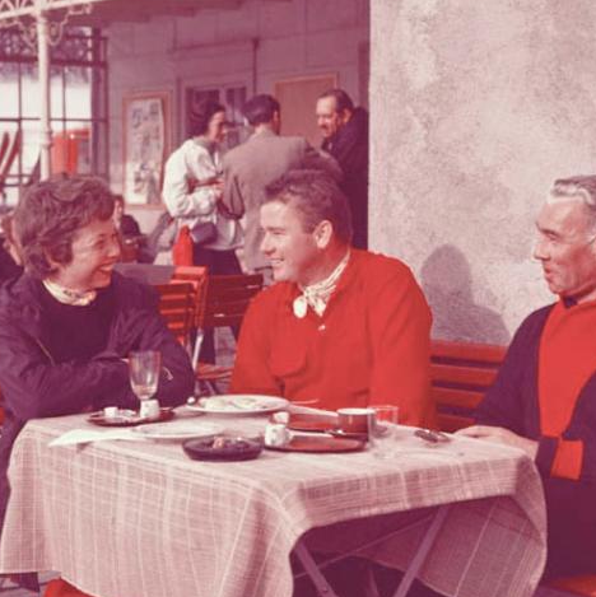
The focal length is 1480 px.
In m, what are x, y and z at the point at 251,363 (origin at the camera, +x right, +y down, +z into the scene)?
(-0.13, 0.18, 4.14)

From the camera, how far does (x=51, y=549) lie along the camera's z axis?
346 cm

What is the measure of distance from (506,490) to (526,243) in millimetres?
1191

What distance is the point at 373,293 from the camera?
396 cm

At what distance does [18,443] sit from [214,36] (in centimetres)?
1421

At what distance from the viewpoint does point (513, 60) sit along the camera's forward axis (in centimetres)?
416

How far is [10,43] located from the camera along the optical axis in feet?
67.5

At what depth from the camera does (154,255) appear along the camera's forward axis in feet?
48.8

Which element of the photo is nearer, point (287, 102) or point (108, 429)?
point (108, 429)

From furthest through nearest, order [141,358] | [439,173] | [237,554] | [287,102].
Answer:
[287,102] > [439,173] > [141,358] > [237,554]

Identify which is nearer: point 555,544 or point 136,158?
point 555,544

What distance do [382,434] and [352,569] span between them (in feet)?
2.25

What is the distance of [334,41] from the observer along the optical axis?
1531 cm

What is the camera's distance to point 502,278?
4.25 m

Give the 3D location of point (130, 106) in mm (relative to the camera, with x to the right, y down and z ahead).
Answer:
(-2133, -2449, 18812)

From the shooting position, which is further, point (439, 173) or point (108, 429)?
point (439, 173)

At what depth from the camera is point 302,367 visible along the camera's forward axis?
13.2 feet

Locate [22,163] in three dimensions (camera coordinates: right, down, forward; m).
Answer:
(-3.68, -1.80, 19.73)

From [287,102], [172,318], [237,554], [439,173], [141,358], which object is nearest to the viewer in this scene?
[237,554]

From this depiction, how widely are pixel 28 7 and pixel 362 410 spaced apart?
489 inches

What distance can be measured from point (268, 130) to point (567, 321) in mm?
5398

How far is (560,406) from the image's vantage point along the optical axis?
3660mm

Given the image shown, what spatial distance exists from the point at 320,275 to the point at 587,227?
30.9 inches
